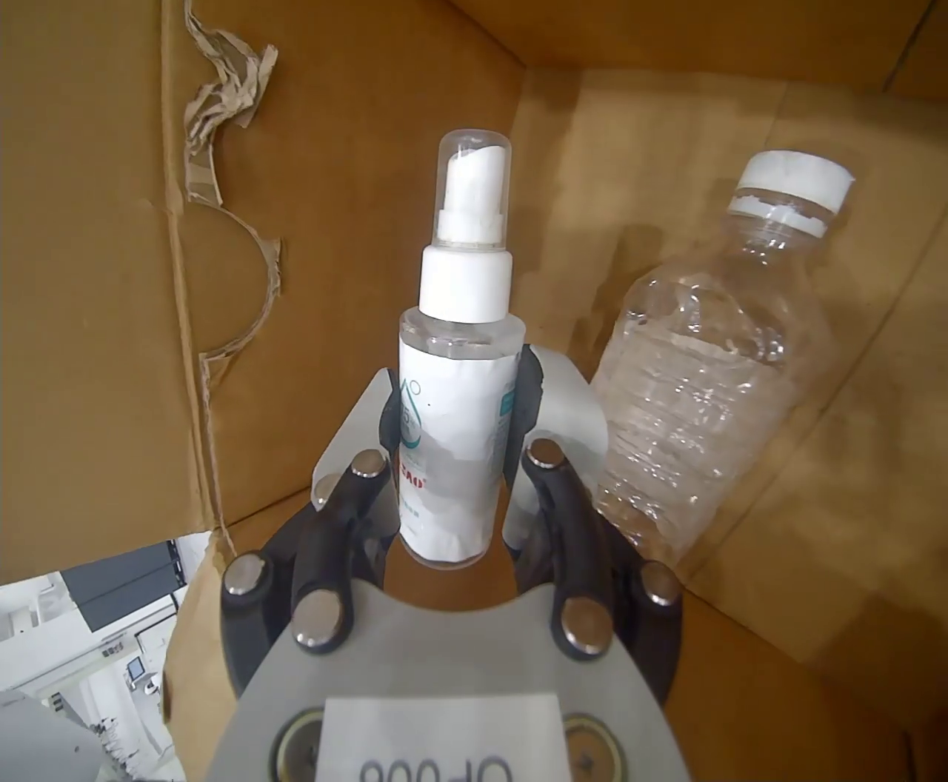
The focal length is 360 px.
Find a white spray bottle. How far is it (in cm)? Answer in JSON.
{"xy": [459, 343], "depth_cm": 9.6}
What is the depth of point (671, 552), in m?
0.15
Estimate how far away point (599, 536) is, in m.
0.07
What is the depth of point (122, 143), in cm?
8.8
